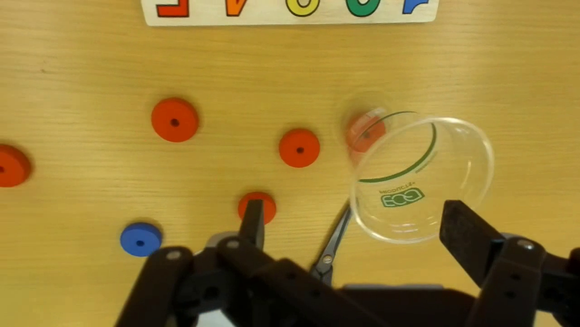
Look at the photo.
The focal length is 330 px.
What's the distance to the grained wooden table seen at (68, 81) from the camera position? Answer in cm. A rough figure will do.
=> Around 26 centimeters.
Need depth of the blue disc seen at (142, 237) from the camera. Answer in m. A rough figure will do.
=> Its depth is about 0.33 meters.
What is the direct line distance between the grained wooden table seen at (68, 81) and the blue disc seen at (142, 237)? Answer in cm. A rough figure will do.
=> Somewhere around 15 centimeters.
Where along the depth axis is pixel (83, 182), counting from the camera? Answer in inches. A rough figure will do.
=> I'd say 12 inches.
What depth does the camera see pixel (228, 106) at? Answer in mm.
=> Somewhere near 282 millimeters.
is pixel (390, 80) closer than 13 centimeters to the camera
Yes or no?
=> no
